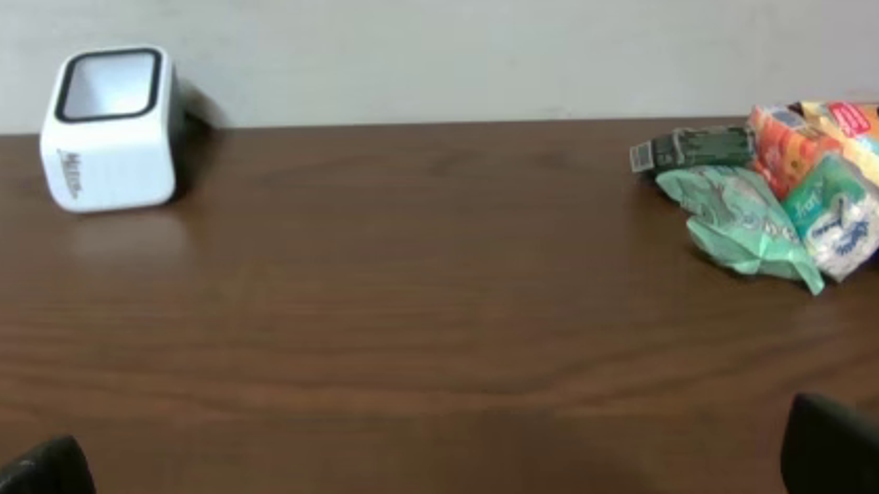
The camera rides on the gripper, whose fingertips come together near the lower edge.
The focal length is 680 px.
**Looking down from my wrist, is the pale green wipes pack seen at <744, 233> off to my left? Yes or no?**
No.

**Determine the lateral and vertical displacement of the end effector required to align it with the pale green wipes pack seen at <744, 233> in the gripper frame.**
18.9 cm to the right; 9.5 cm down.

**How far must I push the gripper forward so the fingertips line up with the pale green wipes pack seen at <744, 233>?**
~28.5 cm.

